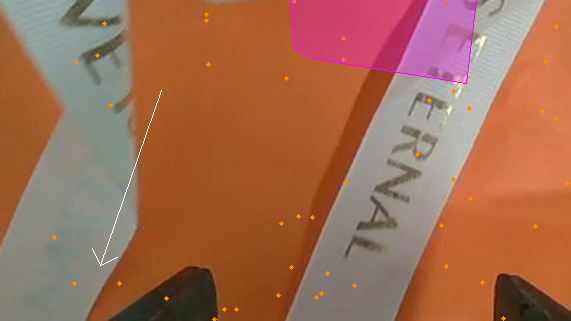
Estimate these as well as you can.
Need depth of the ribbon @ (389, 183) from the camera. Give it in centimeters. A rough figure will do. About 16 cm
